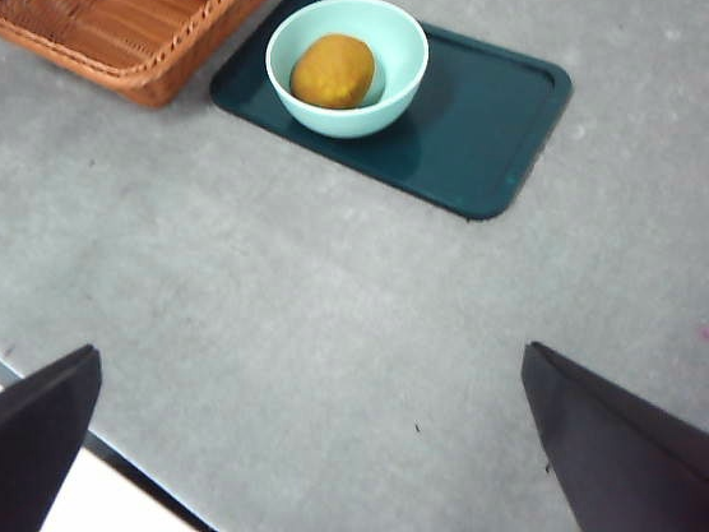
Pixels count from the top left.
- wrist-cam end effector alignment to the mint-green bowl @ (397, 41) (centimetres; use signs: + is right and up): [6.7, 4.2]
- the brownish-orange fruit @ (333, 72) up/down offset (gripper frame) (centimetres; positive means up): 2.2
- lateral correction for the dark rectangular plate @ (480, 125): right
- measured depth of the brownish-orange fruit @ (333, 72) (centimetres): 43.2
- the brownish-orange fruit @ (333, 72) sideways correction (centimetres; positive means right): 1.6
